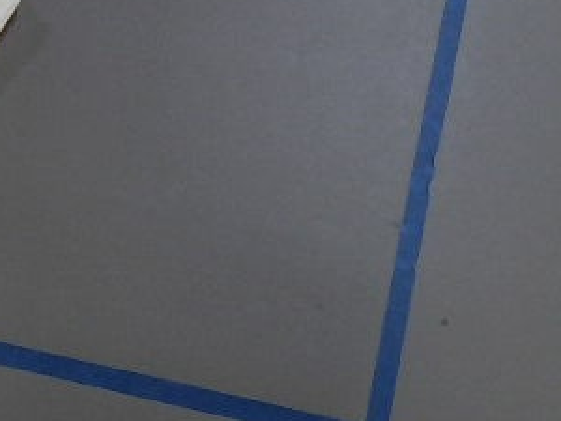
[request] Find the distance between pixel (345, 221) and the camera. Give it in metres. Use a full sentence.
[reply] Measured from the camera, pixel (345, 221) is 0.393 metres away.
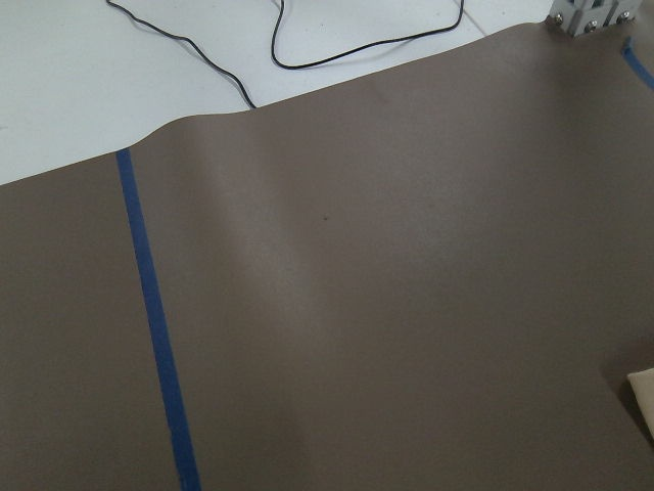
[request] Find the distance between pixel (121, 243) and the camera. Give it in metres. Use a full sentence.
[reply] Measured from the camera, pixel (121, 243) is 0.315 metres away.
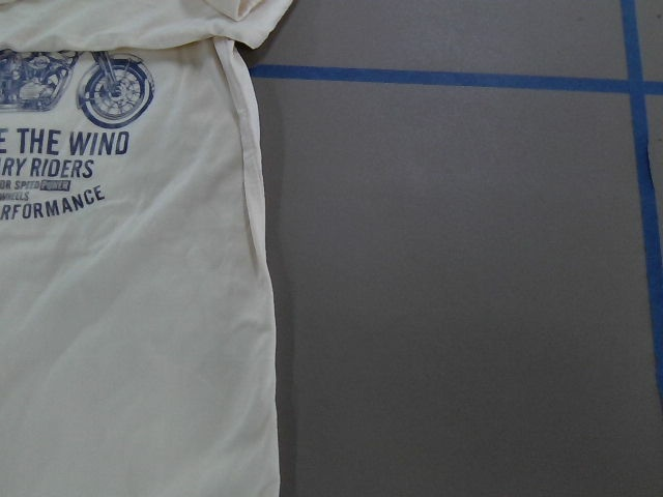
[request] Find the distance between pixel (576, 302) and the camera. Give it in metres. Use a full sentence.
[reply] Measured from the camera, pixel (576, 302) is 0.285 metres away.
